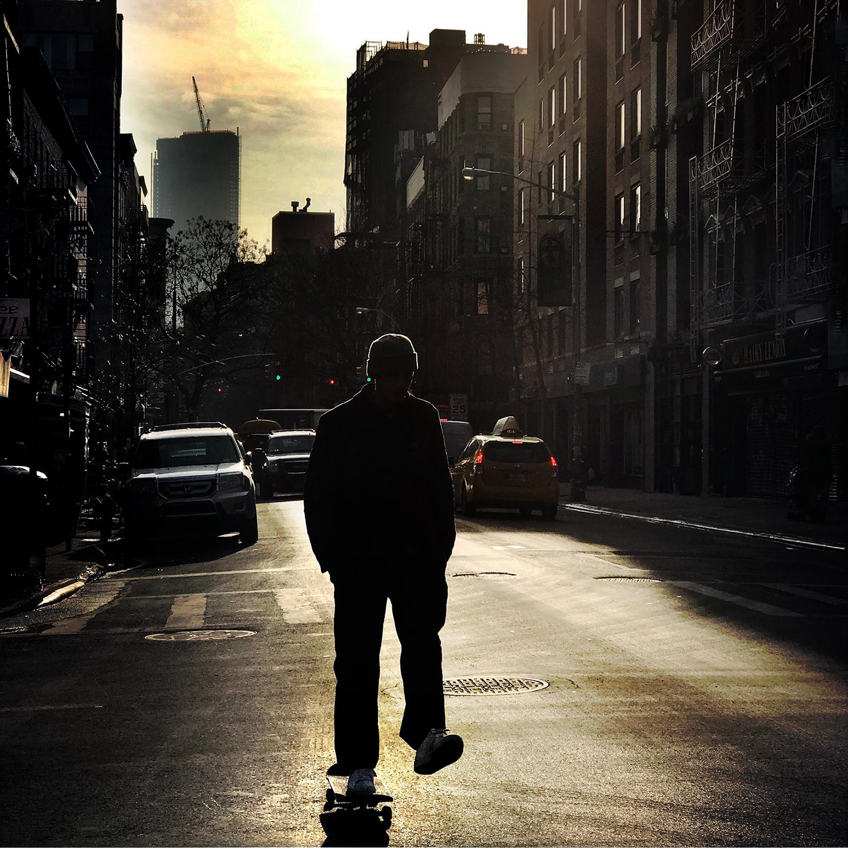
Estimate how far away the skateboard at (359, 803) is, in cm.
557.0
